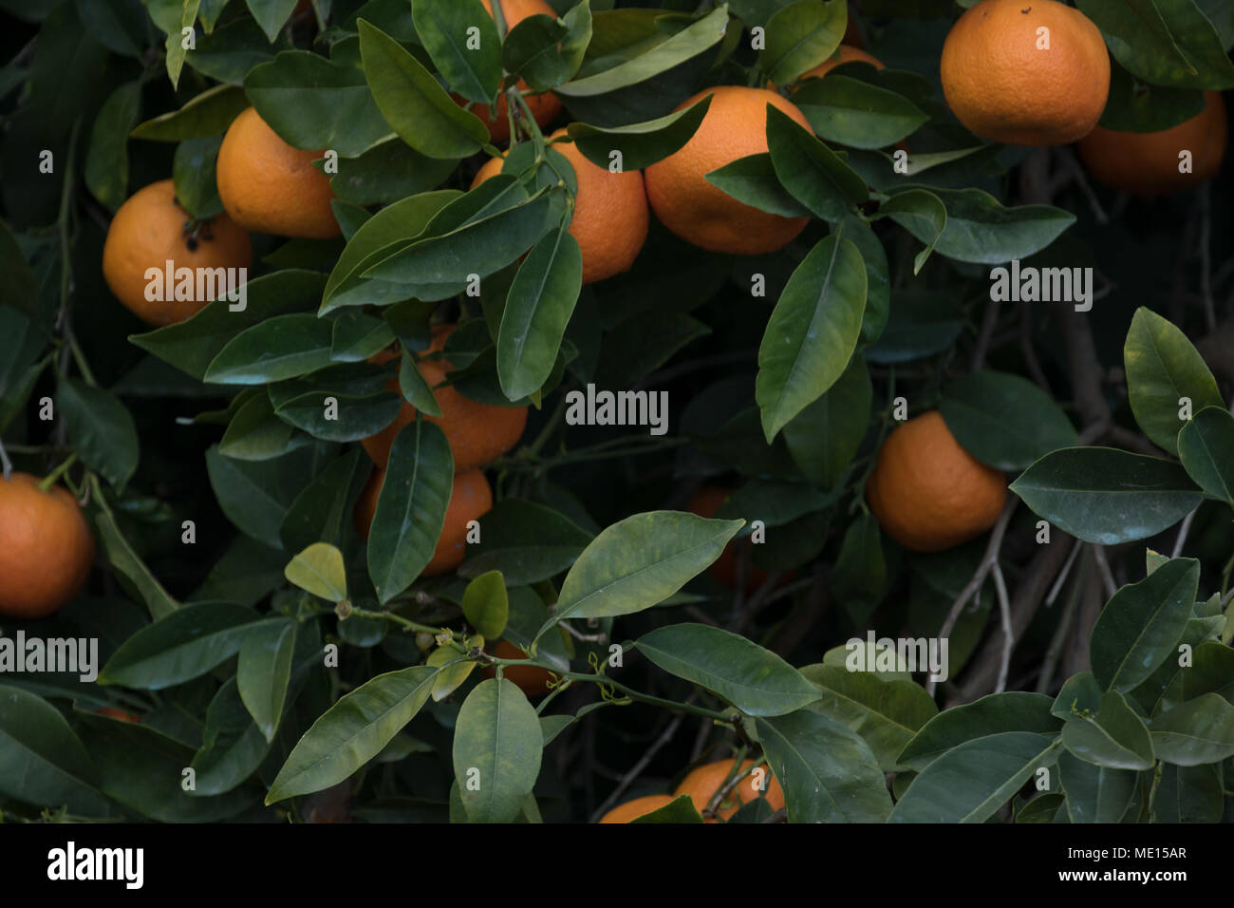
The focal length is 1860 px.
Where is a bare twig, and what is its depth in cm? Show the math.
Location: (1006, 627)
Edges: (996, 561), (1006, 689)
Apparent span = √((1006 − 996)² + (689 − 561)²) = 128 px
Physical span ≈ 6.3 cm
Distance = focal length × physical span ÷ apparent span = 1860 × 6.3 ÷ 128 = 91.5 cm
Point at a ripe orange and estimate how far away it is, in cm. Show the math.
Location: (599, 213)
Edges: (500, 159), (637, 257)
Apparent span = √((637 − 500)² + (257 − 159)²) = 168 px
Physical span ≈ 7.4 cm
Distance = focal length × physical span ÷ apparent span = 1860 × 7.4 ÷ 168 = 81.9 cm
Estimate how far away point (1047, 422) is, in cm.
95.7
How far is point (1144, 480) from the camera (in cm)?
80.8
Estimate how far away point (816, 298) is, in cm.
79.9
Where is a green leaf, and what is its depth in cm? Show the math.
Location: (811, 331)
Edges: (766, 438), (848, 239)
Apparent span = √((848 − 766)² + (438 − 239)²) = 215 px
Physical span ≈ 9.1 cm
Distance = focal length × physical span ÷ apparent span = 1860 × 9.1 ÷ 215 = 78.7 cm
